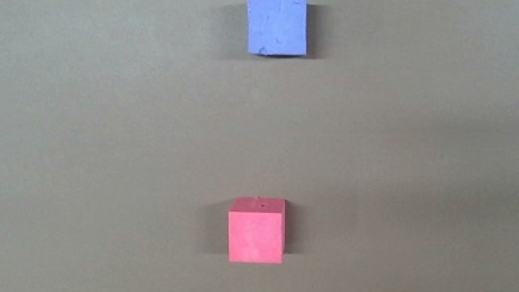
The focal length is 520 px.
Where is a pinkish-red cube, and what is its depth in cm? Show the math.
Location: (257, 219)
Opposite edges: (255, 261), (258, 197)
Apparent size = sqrt((258 - 255)^2 + (261 - 197)^2) = 64 px
Actual size ≈ 7.5 cm
Distance = focal length * actual size / apparent size = 520 * 7.5 / 64 = 60.9 cm
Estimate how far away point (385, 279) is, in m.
0.642
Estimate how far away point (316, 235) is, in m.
0.635
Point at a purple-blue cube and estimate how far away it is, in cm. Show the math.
Location: (276, 16)
Opposite edges: (249, 26), (305, 26)
Apparent size = 305 - 249 = 56 px
Actual size ≈ 5.8 cm
Distance = focal length * actual size / apparent size = 520 * 5.8 / 56 = 53.9 cm
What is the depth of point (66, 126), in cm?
62.0
